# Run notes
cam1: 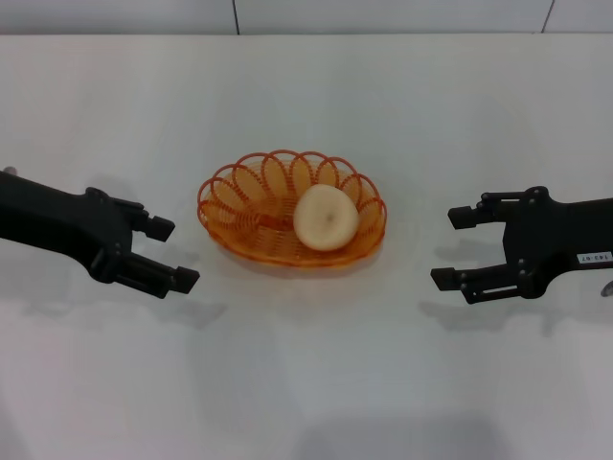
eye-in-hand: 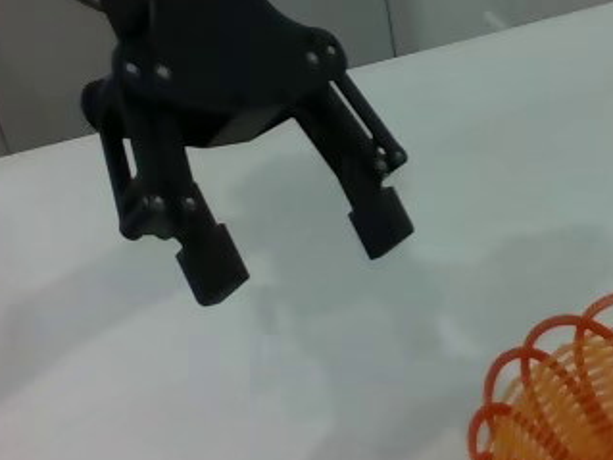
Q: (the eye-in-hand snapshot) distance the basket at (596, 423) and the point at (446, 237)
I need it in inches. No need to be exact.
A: 7 in.
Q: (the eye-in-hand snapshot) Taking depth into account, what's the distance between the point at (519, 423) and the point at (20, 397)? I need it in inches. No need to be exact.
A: 9 in.
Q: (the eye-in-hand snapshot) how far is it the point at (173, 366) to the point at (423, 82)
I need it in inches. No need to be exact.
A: 12 in.
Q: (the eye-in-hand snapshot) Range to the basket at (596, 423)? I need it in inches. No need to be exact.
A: 16 in.
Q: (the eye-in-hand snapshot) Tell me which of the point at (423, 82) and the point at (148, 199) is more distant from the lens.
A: The point at (423, 82).
